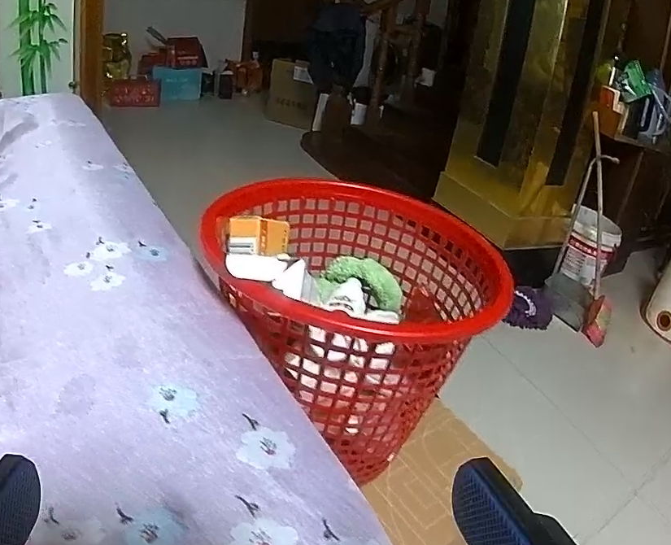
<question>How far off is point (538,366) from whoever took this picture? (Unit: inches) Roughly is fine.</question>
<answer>65</answer>
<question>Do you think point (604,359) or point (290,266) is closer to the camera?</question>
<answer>point (290,266)</answer>
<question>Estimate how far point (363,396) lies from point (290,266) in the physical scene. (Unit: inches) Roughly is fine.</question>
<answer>3</answer>
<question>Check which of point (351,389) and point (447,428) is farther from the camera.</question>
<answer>point (447,428)</answer>
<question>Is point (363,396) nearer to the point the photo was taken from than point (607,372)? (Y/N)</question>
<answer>Y</answer>
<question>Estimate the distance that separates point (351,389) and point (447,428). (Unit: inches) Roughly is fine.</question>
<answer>8</answer>
